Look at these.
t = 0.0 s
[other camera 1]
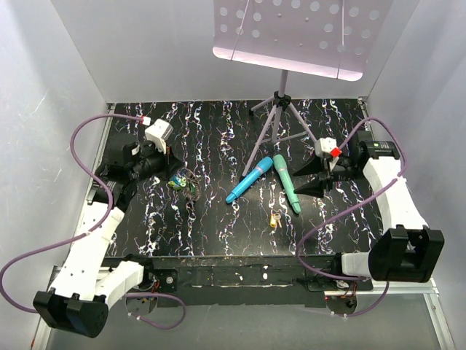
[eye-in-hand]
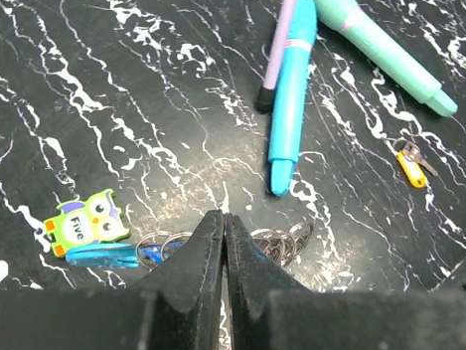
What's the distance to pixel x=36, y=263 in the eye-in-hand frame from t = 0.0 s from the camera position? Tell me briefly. It's roughly 36.5 cm from the lens.
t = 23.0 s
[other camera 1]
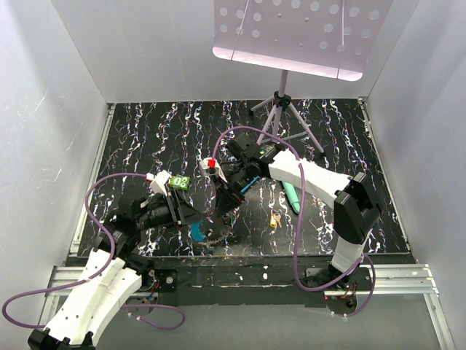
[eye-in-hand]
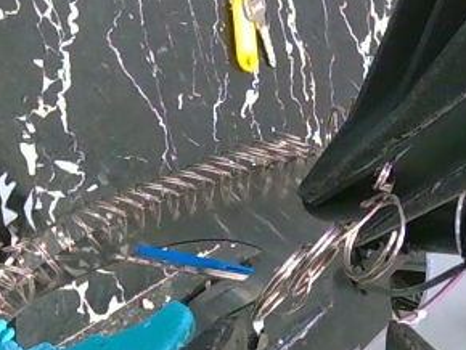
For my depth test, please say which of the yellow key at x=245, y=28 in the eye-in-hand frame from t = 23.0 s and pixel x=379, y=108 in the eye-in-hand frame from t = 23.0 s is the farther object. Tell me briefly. The yellow key at x=245, y=28 in the eye-in-hand frame from t = 23.0 s is more distant.
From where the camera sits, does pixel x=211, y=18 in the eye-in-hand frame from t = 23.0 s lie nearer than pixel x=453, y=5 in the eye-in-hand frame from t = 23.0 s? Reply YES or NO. NO
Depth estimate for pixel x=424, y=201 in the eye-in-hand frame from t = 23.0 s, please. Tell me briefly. Maybe 16.1 cm.
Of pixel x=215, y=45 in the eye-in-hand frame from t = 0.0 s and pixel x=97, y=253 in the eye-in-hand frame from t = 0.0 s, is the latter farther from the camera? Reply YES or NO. NO
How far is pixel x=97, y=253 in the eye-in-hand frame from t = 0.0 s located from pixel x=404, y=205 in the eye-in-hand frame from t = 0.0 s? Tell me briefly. 34.0 cm or so.
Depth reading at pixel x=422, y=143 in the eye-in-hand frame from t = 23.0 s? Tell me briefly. Its depth is about 17.1 cm.
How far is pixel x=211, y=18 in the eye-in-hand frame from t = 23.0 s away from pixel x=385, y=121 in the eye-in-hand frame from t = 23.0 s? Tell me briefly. Roughly 25.1 cm.
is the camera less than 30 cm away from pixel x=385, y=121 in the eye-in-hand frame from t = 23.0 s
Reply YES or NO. YES
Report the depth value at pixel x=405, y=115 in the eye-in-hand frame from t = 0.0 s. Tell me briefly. Approximately 48.5 cm.
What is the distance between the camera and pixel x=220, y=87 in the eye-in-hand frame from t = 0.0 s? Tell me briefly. Roughly 44.8 cm.
